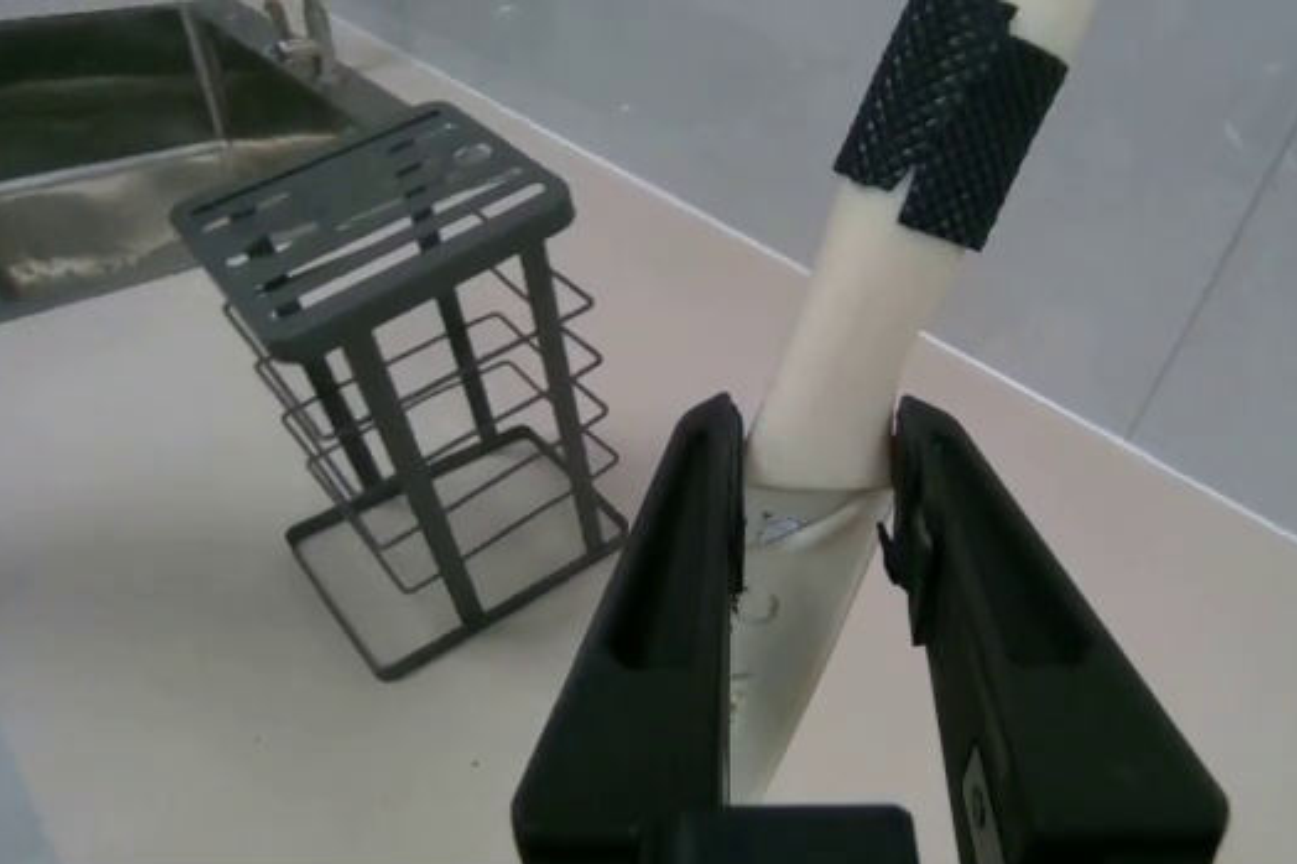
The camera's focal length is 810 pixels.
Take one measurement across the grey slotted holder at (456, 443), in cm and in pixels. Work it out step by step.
Real size ≈ 22.3 cm
Edges: (347, 141), (515, 607)
Size in the image = √((515 − 347)² + (607 − 141)²) = 495 px
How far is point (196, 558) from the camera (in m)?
0.416
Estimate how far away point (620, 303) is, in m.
0.612
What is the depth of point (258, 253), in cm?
28.0
